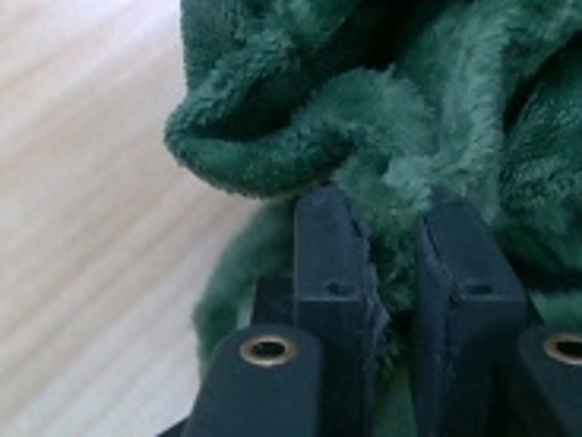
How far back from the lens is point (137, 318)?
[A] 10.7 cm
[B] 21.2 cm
[B] 21.2 cm

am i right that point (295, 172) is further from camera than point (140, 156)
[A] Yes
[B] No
[B] No

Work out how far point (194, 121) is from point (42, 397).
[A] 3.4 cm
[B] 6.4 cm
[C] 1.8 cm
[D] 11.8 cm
[D] 11.8 cm

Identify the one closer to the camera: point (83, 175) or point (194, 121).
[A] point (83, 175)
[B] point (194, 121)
[B] point (194, 121)

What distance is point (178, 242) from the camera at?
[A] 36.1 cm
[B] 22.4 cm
[B] 22.4 cm

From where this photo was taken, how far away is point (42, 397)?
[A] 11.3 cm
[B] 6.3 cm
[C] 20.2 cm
[C] 20.2 cm

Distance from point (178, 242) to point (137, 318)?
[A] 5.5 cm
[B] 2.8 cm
[B] 2.8 cm

